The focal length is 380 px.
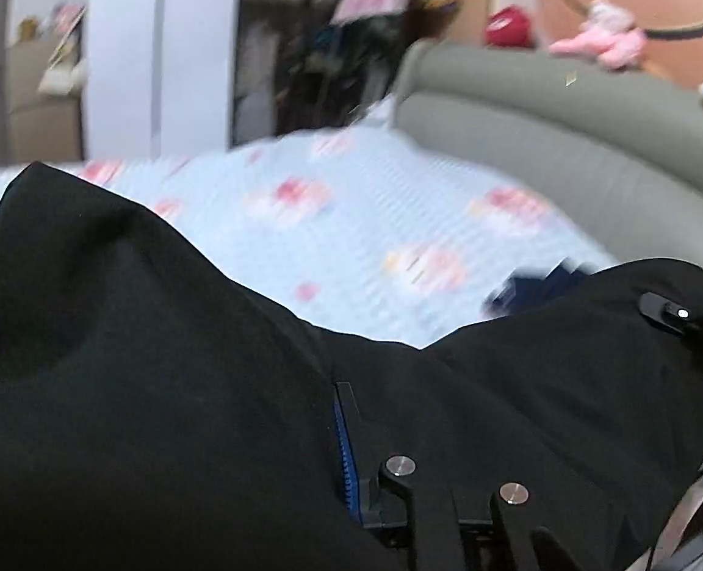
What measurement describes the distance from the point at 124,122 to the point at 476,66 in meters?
1.66

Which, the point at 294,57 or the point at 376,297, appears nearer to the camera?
the point at 376,297

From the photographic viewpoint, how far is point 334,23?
1.70 m

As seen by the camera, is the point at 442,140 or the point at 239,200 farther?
the point at 442,140

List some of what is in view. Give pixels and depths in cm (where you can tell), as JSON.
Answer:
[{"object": "bed", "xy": [362, 236], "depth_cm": 72.8}, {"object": "black garment", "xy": [106, 414]}]

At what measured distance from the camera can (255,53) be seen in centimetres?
168.2

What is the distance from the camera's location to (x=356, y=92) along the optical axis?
1.95m

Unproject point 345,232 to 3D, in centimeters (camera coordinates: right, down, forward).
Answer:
(-1.1, -10.4, 73.5)

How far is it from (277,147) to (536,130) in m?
0.76

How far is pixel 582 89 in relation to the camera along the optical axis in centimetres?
76.4

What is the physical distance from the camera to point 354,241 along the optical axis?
0.71 meters

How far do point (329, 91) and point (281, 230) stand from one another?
1526 millimetres

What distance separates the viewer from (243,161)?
1.00 meters

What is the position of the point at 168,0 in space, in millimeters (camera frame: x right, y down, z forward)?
(-848, -1475, 1341)

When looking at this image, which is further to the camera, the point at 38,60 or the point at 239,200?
the point at 38,60

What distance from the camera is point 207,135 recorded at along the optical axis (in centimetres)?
177.2

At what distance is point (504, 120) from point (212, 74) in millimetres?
1445

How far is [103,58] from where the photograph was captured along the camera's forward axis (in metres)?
1.35
